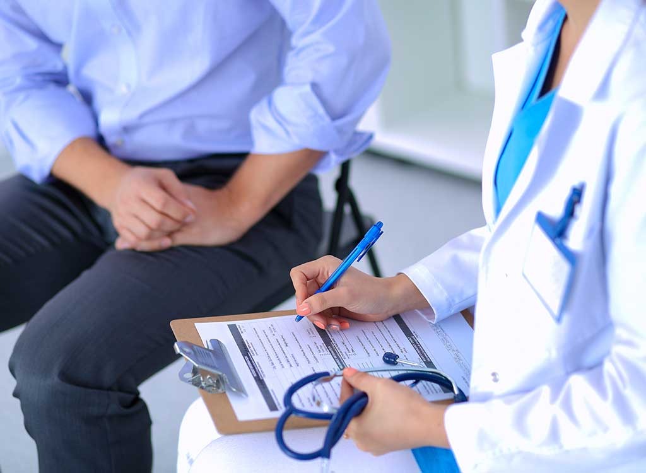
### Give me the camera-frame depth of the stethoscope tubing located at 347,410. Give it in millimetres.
1151 millimetres.

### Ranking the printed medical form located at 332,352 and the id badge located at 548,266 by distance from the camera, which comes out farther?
The printed medical form.

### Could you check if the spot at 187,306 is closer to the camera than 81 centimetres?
No.

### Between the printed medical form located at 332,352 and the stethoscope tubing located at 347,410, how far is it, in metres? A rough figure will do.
0.15 metres.

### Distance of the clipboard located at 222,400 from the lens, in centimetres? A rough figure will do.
120 centimetres.

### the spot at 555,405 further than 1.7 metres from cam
No.

